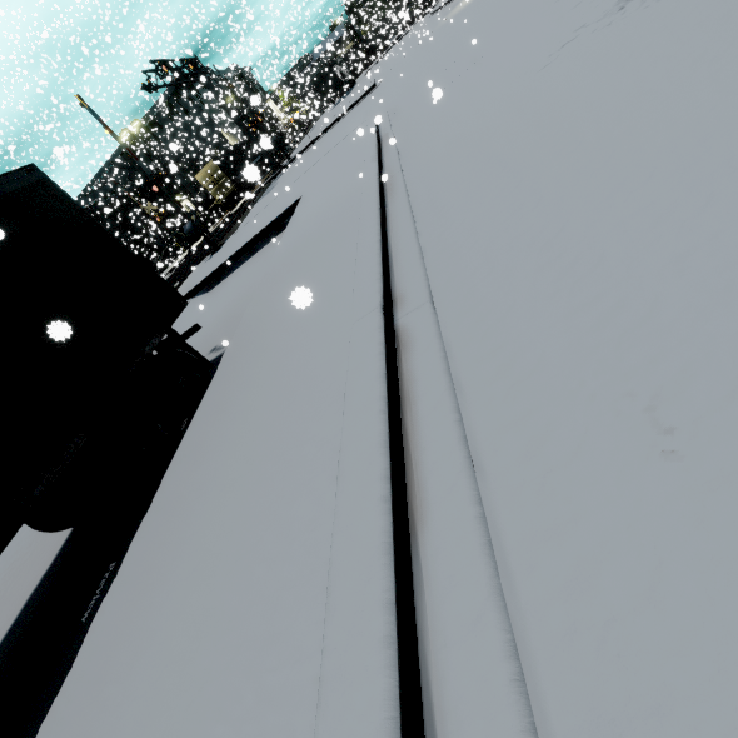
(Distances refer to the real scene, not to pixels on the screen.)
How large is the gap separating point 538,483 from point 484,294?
1.77m

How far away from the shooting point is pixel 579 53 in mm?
5794

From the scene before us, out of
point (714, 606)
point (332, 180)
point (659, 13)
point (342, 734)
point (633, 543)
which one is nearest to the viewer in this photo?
point (714, 606)

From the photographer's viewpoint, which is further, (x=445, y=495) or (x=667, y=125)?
(x=667, y=125)

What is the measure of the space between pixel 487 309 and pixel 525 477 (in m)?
1.51

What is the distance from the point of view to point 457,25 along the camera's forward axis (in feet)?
67.7

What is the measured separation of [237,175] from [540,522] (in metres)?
44.5

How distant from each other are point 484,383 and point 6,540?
4599 mm

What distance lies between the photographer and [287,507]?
2603 mm

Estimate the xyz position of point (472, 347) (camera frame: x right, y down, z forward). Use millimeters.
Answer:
(749, -161, 2937)

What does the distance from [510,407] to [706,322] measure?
1.00 m

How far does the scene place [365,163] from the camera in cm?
897

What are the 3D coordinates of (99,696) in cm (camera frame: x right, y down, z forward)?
(-171, 207, 251)

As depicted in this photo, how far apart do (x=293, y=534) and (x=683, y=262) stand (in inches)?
108

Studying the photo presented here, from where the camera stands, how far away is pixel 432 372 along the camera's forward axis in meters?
2.90

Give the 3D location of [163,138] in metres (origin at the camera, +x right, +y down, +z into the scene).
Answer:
(-31.54, -35.35, 60.10)

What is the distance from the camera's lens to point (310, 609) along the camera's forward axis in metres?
1.95

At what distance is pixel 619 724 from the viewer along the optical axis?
1294 millimetres

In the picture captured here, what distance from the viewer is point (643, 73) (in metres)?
4.13

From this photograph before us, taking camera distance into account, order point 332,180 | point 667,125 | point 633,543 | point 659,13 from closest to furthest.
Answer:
point 633,543 → point 667,125 → point 659,13 → point 332,180

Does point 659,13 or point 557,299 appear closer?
point 557,299

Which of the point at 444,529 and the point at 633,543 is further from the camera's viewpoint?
the point at 444,529

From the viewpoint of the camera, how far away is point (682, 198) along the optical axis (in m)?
2.62
